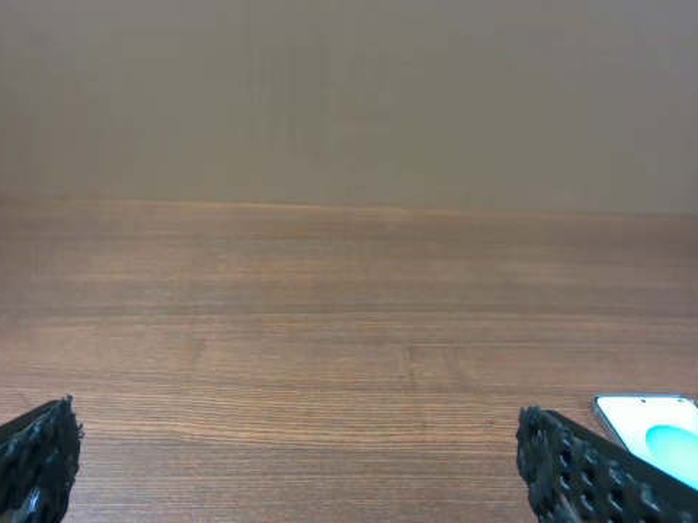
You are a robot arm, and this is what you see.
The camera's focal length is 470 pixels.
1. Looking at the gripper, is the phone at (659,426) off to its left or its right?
That's right.
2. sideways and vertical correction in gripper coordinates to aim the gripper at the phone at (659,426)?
You'd move 23.0 cm right and 15.8 cm down.
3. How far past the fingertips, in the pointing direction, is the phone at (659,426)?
About 15.7 cm, forward only.
